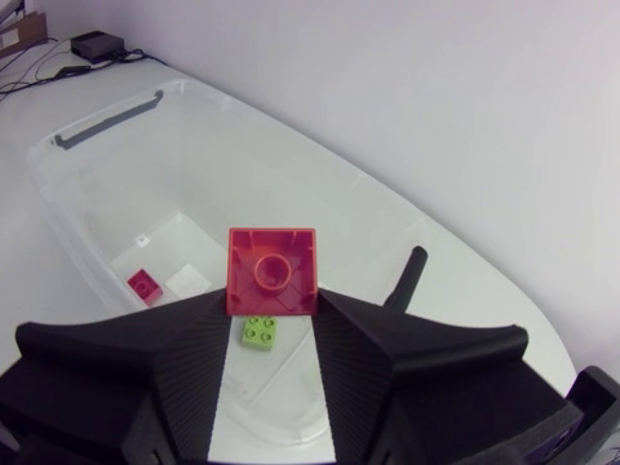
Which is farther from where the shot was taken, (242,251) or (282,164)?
(282,164)

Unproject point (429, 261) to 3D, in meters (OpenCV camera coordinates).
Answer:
(0.191, 0.047, 0.441)

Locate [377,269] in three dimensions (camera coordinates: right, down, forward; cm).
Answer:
(5.8, 3.2, 24.7)

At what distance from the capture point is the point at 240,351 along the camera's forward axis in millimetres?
281

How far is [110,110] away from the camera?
20.2 centimetres

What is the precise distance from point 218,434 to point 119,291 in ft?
0.642

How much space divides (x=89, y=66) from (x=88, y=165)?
0.676 meters

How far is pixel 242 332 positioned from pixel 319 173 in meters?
0.183

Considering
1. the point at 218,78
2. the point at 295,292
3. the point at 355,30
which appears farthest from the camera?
the point at 218,78

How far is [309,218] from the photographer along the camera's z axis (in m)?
0.265

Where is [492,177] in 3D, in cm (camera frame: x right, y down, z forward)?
(31.0, -8.6, 42.0)

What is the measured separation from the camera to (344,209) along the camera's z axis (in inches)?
9.49

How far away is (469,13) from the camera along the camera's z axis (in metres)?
0.285

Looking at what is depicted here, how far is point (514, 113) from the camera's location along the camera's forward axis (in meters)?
0.339

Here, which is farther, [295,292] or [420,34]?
[420,34]

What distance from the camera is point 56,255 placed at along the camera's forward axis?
0.872 ft

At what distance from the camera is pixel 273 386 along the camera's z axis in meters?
0.268

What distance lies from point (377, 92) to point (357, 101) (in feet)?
0.143

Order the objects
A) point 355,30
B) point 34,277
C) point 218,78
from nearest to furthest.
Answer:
point 34,277
point 355,30
point 218,78

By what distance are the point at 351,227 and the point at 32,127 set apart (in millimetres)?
653

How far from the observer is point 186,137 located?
28.7 centimetres

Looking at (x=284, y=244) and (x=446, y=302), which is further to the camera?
(x=446, y=302)

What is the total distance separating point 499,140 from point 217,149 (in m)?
0.413
